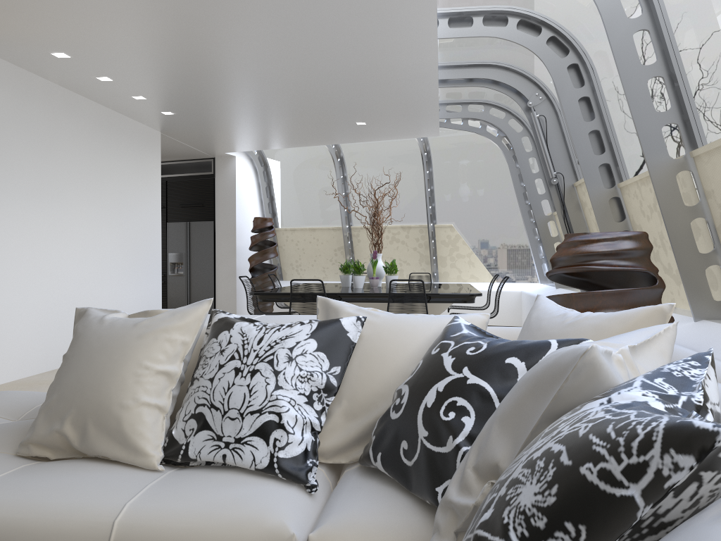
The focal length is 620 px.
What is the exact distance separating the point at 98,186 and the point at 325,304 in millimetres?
5836

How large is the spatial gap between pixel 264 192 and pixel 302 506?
10158mm

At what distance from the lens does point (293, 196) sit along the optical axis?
37.7ft

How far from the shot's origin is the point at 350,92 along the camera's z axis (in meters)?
6.70

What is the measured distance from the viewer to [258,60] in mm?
5620

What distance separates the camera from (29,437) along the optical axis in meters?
1.95

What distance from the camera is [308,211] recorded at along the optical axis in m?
11.5

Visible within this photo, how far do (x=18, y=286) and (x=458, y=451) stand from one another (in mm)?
5532

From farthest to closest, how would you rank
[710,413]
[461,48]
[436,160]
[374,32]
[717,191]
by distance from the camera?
[436,160]
[461,48]
[374,32]
[717,191]
[710,413]

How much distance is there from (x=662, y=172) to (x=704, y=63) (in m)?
0.65

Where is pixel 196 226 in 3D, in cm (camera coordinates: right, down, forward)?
(-288, -77, 1099)

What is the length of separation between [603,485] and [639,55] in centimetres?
423

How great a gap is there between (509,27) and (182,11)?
8.89 feet

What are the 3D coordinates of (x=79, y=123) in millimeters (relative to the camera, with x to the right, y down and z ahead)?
(-3047, -1590, 6763)

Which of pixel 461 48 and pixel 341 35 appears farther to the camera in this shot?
pixel 461 48

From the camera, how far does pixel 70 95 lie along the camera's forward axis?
6.61 metres

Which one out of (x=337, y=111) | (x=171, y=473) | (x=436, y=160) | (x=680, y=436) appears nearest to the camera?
(x=680, y=436)

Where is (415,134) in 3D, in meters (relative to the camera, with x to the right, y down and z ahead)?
(0.78, -1.94, 8.93)

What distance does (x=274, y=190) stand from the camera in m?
11.6

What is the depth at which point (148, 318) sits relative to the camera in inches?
80.0

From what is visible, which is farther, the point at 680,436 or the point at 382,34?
the point at 382,34

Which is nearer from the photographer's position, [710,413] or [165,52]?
[710,413]

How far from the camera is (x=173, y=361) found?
1.97m
